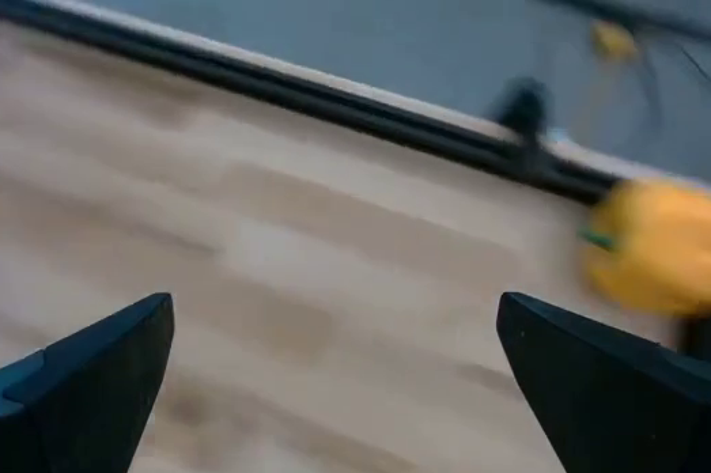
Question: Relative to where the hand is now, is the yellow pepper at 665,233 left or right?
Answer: The yellow pepper at 665,233? right.

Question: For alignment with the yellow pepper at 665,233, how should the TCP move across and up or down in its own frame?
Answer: The gripper should go 20.8 cm right and 3.1 cm down.

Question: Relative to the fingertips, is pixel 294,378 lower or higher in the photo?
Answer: Pixel 294,378 is lower in the photo.

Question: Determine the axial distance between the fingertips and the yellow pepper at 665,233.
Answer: About 15.8 cm.

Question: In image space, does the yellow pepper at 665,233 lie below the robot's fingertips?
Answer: No.

